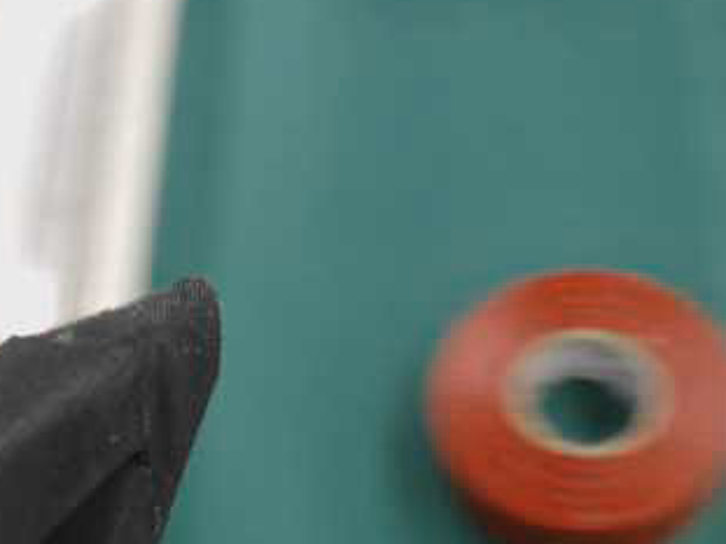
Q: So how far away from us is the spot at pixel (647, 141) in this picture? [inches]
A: 17.0 inches
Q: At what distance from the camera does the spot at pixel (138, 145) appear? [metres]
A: 0.388 metres
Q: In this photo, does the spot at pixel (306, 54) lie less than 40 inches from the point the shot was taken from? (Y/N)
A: Y
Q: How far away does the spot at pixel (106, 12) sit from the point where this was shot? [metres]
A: 0.473 metres
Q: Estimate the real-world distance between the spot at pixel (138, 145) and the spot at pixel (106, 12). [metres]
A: 0.101 metres
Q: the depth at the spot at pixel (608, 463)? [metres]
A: 0.348 metres
